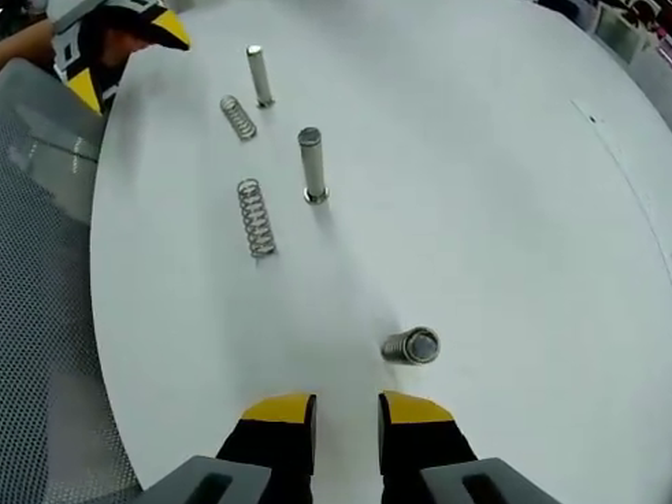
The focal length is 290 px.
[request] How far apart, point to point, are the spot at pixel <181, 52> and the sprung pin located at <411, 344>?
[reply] Roughly 42.5 centimetres in a straight line.
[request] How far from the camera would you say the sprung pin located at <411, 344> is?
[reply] The depth is 10.4 centimetres.
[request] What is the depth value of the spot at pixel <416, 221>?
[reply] Somewhere near 18.5 centimetres.
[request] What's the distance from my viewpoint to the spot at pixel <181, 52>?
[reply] It's 28.0 centimetres away.
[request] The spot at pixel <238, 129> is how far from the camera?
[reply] It's about 21.1 centimetres away.
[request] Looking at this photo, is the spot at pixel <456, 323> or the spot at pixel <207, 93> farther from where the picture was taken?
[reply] Farther: the spot at pixel <207, 93>
